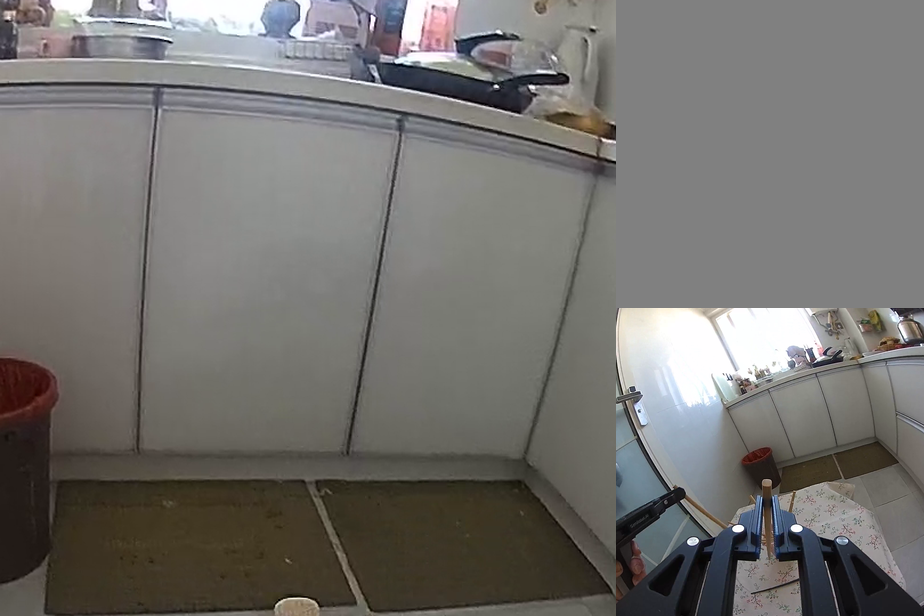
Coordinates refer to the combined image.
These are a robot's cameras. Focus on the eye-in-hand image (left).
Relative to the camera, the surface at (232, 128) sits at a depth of 112.9 cm.
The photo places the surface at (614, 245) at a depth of 122.5 cm.
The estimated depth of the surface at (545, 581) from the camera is 116.9 cm.
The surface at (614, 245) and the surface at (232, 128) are 70.8 cm apart.
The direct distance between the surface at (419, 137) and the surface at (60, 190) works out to 60.4 cm.
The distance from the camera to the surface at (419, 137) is 119.8 cm.
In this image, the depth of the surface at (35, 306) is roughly 114.5 cm.
